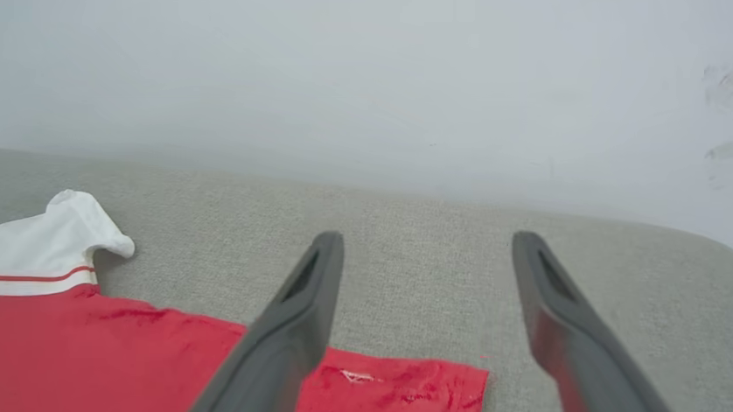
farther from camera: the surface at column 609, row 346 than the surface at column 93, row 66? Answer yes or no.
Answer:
No.
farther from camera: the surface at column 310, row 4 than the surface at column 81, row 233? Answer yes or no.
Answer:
Yes.
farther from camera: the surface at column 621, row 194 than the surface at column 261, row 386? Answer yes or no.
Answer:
Yes.
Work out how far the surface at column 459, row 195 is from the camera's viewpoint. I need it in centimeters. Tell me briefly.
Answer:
62.2 cm.
